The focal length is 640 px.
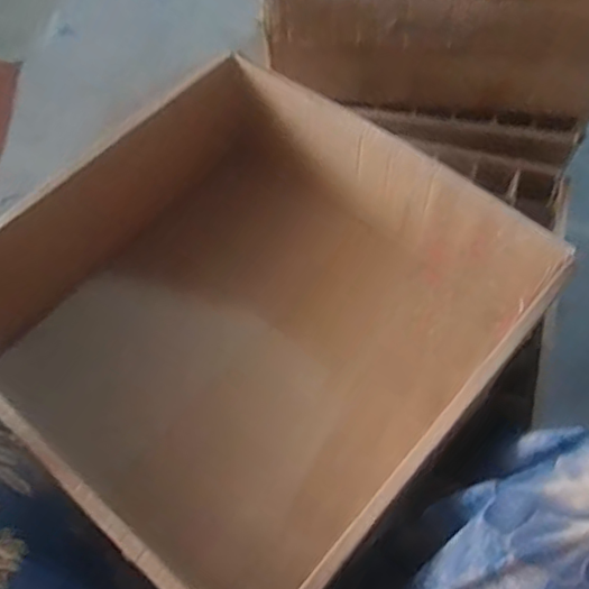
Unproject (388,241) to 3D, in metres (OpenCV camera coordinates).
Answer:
(0.117, -0.065, 0.802)

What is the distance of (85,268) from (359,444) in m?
0.441

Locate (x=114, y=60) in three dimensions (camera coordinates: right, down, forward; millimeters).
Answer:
(-483, -629, 1738)

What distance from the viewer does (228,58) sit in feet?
2.903

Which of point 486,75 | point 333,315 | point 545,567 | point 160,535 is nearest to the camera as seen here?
point 545,567

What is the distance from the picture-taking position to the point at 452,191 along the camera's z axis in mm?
773

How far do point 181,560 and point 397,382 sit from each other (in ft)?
1.072

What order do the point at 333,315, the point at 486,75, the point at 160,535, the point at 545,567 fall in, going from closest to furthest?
1. the point at 545,567
2. the point at 160,535
3. the point at 333,315
4. the point at 486,75

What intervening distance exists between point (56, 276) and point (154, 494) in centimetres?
31.8

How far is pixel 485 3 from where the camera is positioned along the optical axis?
89.9cm

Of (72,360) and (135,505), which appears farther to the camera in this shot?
(72,360)

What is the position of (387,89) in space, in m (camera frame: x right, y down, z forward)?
(0.149, -0.328, 1.043)

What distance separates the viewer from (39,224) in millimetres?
789

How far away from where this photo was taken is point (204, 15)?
175.1 centimetres

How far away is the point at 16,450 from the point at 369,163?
52.2 centimetres

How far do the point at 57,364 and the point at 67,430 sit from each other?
0.095 m

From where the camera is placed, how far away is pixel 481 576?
505mm

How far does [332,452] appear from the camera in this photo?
2.505 ft

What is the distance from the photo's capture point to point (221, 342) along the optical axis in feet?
2.738

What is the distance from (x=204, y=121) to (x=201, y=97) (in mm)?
32

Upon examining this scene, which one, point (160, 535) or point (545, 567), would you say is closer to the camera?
point (545, 567)

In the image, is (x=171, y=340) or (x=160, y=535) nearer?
(x=160, y=535)

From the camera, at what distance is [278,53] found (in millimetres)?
1020
